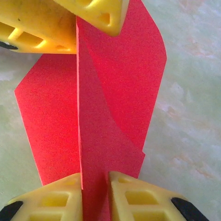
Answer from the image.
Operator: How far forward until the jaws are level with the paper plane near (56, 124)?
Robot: 3.6 centimetres
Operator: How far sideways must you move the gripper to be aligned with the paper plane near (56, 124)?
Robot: 2.7 centimetres left
